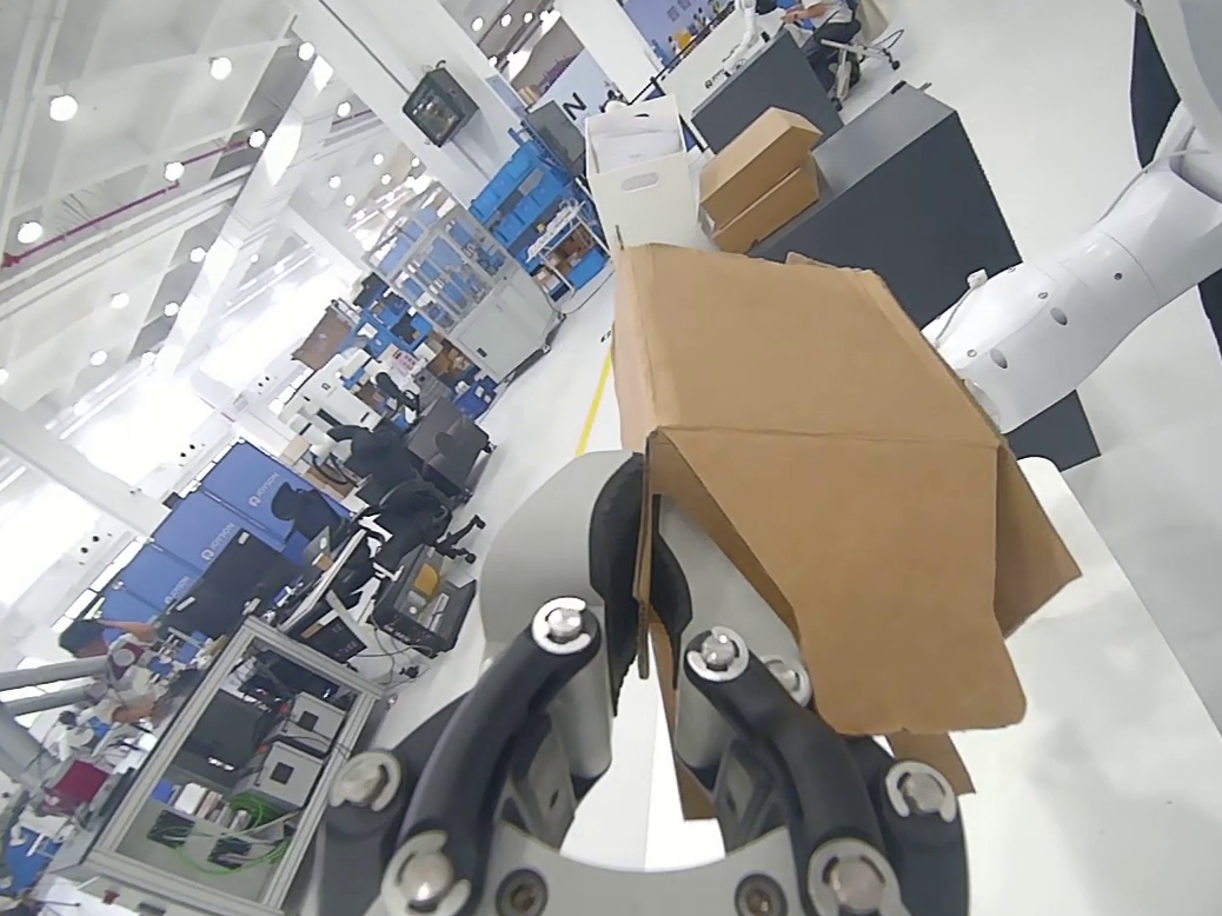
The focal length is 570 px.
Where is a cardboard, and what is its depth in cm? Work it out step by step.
Pixel: (776, 143)
Edge pixels: (702, 204), (806, 120)
Apparent span = √((806 - 702)² + (204 - 120)²) = 134 px
Real span ≈ 23.2 cm
Distance from the camera = focal length · real span / apparent span = 570 · 23.2 / 134 = 98.7 cm
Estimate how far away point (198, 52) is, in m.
4.323
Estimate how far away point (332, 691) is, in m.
3.070
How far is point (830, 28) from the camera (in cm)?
393.6
